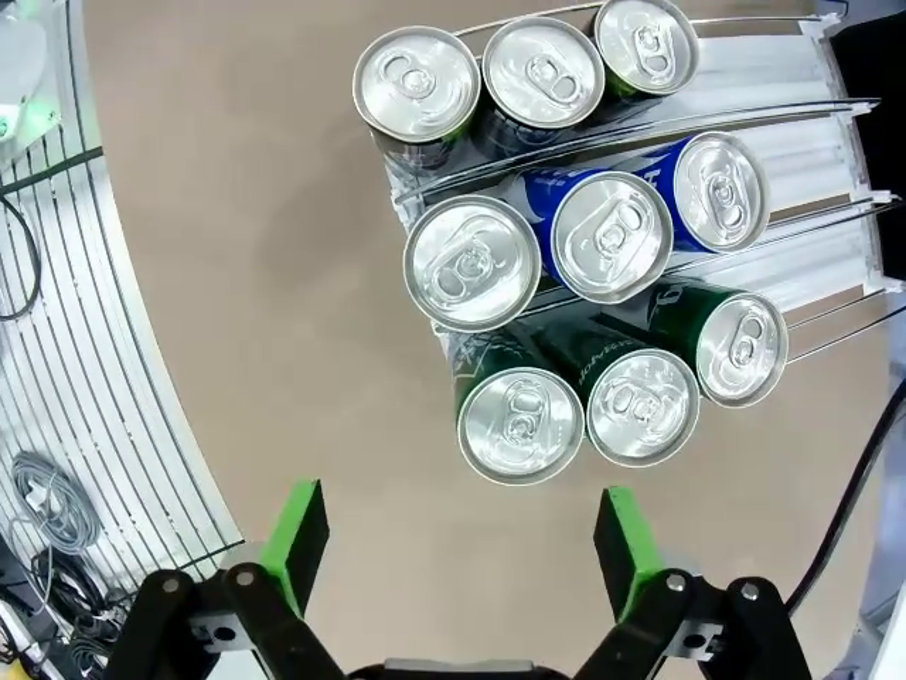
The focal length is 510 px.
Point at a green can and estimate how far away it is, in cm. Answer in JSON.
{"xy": [520, 417], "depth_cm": 20.1}
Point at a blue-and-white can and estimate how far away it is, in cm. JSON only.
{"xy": [602, 227], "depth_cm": 18.4}
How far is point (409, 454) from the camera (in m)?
0.36
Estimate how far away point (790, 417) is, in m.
0.36
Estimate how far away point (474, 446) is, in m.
0.21
